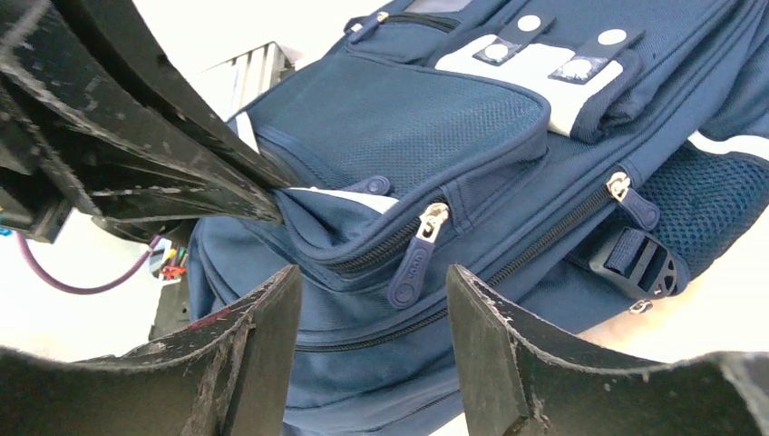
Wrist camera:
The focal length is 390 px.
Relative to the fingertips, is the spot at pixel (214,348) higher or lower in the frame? lower
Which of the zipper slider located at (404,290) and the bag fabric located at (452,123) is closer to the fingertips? zipper slider
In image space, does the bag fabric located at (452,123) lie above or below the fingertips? above
